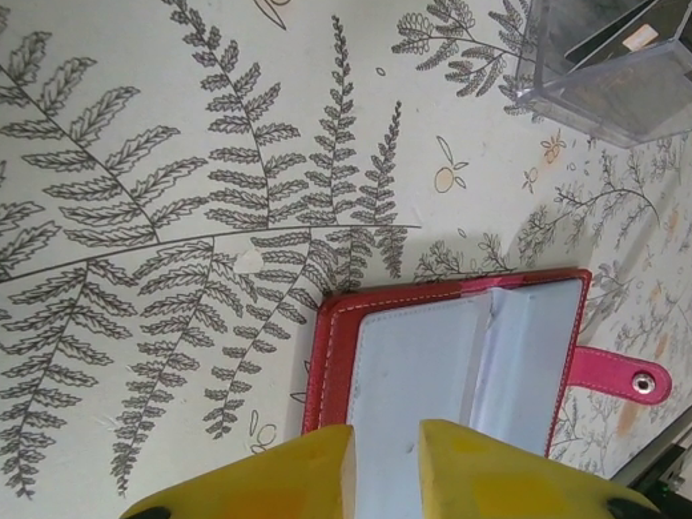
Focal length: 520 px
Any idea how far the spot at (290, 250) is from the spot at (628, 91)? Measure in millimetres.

127

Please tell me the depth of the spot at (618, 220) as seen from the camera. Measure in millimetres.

254

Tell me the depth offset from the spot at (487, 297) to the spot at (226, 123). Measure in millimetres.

-70

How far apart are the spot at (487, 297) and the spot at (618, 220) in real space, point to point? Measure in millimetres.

123

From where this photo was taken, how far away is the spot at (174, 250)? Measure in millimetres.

106

